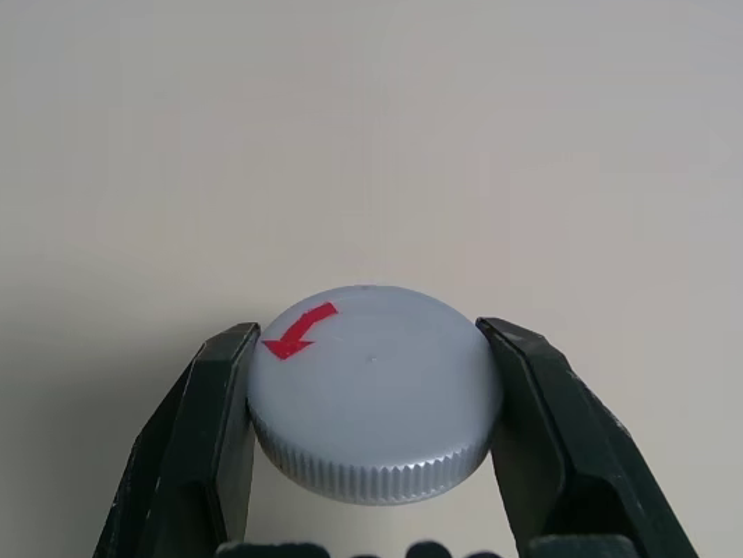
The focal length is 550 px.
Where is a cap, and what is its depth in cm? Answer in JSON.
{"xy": [374, 389], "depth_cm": 10.2}
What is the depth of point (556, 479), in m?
0.080
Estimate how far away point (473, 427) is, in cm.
9.7
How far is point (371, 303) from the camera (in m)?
0.120
